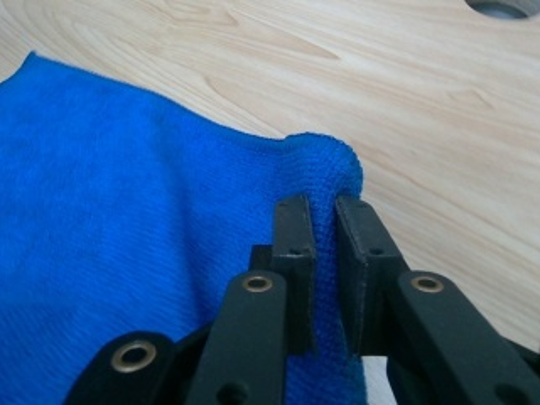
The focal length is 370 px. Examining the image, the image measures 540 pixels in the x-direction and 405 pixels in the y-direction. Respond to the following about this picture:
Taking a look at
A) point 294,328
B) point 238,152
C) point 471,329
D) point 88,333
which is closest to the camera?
point 471,329

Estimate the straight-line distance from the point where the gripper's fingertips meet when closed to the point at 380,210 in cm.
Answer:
5.2

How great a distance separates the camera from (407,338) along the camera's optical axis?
6.2 cm

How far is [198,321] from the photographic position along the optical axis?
11.0cm

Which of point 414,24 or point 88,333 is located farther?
point 414,24

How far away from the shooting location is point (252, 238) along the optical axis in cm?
13.6

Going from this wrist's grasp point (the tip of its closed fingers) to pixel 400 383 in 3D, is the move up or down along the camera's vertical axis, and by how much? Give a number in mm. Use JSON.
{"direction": "down", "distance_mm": 27}

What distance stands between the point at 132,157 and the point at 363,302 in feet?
0.458

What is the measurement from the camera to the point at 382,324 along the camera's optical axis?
0.075 meters

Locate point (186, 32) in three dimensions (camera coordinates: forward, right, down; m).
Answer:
(0.233, -0.052, -0.107)

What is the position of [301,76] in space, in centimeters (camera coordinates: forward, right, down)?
(20.1, 1.7, -6.9)

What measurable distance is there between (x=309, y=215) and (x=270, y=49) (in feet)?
0.500

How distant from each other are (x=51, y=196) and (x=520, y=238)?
0.660 ft

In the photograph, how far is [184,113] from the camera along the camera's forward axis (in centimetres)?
19.1

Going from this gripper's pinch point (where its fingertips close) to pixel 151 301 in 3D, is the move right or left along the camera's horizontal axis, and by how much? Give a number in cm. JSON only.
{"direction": "left", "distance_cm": 5.3}

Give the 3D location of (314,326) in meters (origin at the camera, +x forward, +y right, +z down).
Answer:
(0.086, 0.011, 0.029)

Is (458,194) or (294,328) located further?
(458,194)

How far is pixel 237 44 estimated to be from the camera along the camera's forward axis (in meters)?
0.221

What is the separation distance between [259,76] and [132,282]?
5.12 inches

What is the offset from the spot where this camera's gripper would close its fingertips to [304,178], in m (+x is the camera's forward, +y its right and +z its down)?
(0.009, -0.003, -0.015)

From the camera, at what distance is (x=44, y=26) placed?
0.252m

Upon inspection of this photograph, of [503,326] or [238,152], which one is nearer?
[503,326]

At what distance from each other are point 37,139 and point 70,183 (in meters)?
0.039

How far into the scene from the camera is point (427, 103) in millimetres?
181

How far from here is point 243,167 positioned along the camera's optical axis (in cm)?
16.7

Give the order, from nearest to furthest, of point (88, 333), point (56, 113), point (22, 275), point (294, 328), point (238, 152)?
point (294, 328), point (88, 333), point (22, 275), point (238, 152), point (56, 113)

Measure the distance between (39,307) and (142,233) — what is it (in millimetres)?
41
